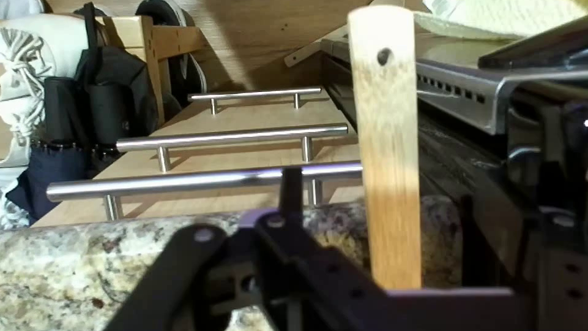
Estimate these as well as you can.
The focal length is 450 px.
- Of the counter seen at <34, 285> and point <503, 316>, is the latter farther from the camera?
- no
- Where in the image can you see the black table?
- There isn't a black table in this view.
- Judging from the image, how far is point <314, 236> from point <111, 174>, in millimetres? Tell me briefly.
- I get 268mm.
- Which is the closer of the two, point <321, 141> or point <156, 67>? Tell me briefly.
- Pretty sure it's point <321, 141>.
